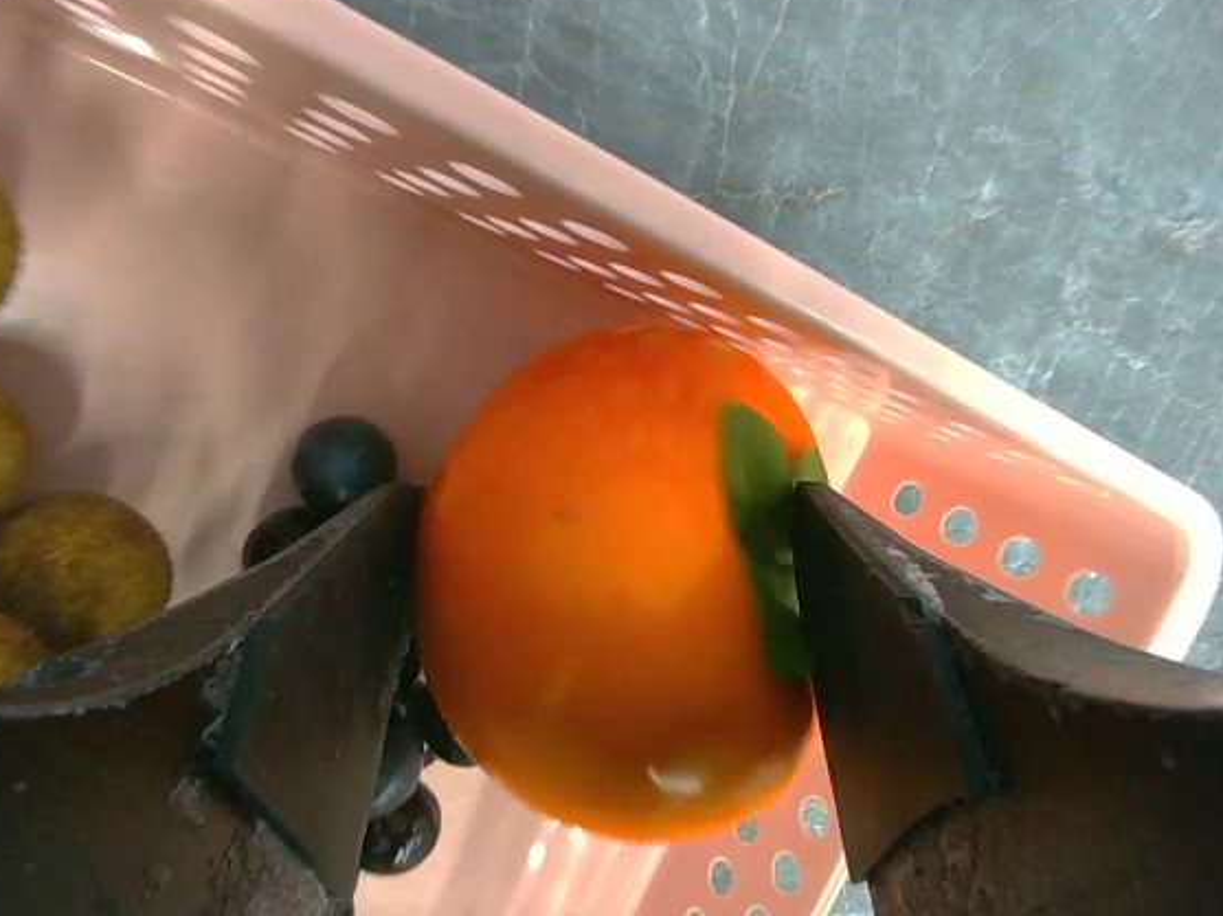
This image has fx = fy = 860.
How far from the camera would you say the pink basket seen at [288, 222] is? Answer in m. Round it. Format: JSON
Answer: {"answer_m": 0.15}
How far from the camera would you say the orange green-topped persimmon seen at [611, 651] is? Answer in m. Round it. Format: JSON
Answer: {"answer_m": 0.11}
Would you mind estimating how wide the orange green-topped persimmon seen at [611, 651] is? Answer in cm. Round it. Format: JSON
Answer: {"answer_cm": 6}
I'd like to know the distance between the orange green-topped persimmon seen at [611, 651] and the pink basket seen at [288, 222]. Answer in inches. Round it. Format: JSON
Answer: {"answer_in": 4}
